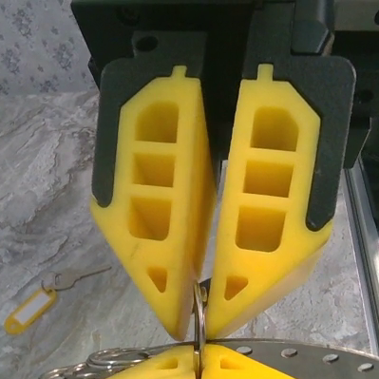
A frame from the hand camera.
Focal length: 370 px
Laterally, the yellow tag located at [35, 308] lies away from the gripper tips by 13.4 cm to the left.
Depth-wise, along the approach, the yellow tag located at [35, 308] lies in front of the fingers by 18.3 cm.
